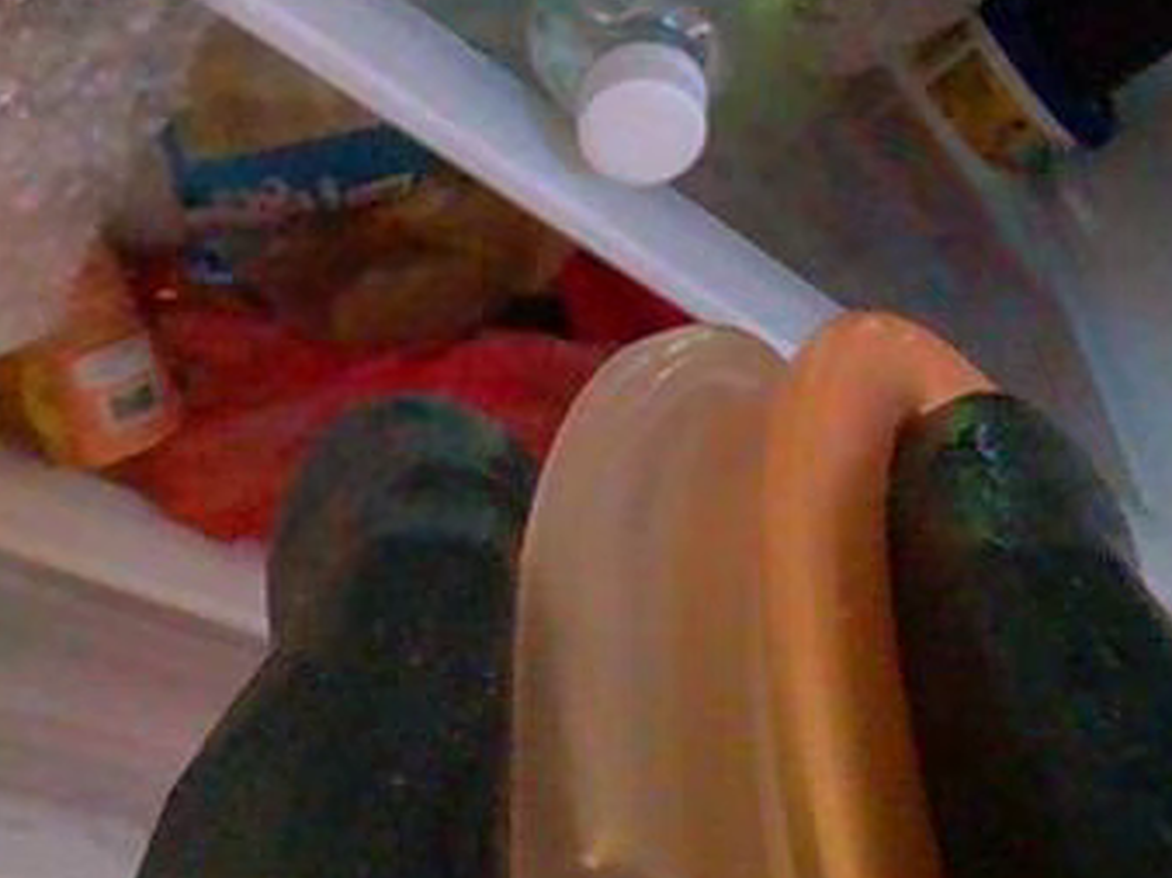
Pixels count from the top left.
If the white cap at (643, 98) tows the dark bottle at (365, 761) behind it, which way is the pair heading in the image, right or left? Right.
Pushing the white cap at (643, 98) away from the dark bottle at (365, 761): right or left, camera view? Right.
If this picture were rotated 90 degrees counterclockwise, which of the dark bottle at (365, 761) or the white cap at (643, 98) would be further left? The white cap.
